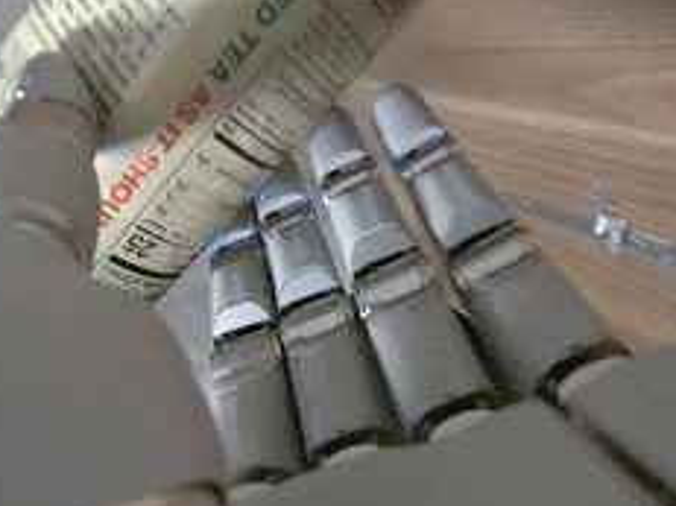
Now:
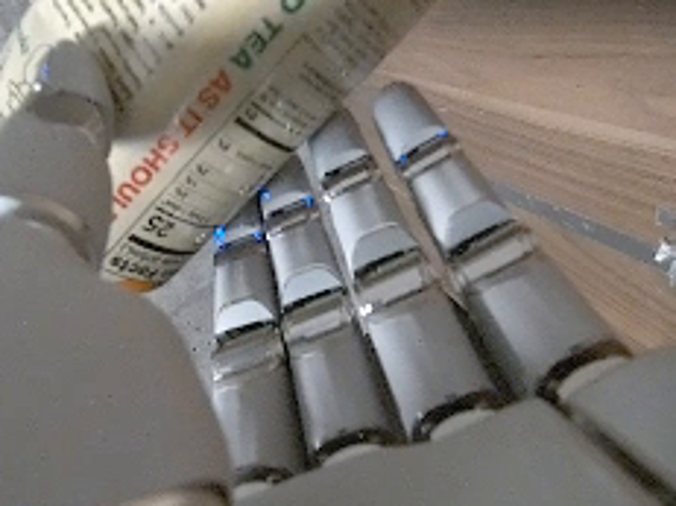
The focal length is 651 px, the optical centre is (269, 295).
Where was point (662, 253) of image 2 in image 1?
[601, 224]
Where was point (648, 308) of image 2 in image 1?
[598, 277]
